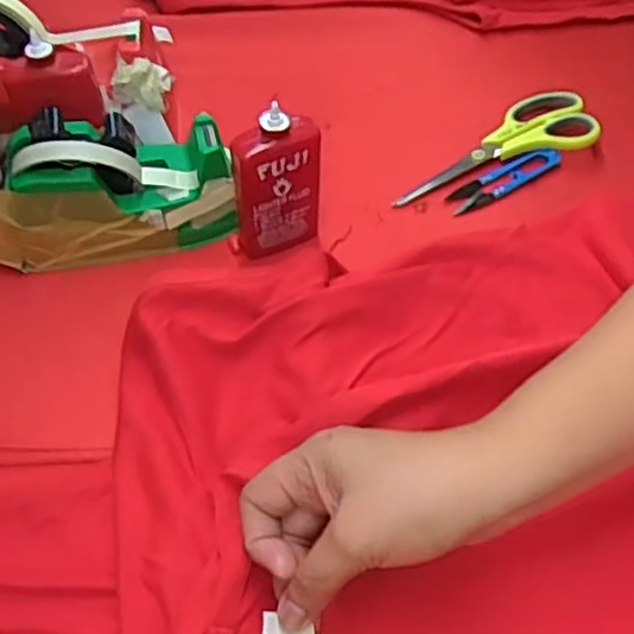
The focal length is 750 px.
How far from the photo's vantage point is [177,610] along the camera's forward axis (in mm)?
386

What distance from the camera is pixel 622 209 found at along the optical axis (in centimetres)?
54.5

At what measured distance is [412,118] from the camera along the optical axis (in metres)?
0.66

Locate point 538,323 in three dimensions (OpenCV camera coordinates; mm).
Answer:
(150, 4, 504)

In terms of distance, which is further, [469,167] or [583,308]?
[469,167]

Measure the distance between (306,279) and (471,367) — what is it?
0.381 ft

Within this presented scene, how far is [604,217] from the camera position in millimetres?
542

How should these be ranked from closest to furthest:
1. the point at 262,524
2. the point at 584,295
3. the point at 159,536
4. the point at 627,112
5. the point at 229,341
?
the point at 262,524
the point at 159,536
the point at 229,341
the point at 584,295
the point at 627,112

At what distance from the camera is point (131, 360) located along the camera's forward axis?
18.49 inches

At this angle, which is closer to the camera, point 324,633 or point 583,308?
point 324,633

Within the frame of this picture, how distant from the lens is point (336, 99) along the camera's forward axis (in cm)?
64.3

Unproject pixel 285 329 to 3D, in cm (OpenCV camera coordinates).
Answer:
(-1.9, 0.8, 46.6)

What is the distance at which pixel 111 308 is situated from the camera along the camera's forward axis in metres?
0.52

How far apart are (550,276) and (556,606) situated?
0.23m

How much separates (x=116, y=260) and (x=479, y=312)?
25.4cm

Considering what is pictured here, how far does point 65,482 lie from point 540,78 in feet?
1.69

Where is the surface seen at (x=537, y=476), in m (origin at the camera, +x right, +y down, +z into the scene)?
(0.095, 0.069, 0.321)

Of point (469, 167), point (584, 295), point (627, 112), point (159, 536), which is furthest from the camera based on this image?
point (627, 112)

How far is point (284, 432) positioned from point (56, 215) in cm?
21.0

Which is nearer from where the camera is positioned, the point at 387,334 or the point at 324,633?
the point at 324,633

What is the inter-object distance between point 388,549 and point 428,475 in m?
0.04

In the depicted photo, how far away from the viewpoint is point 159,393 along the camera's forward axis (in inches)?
17.86

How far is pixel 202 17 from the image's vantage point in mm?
681
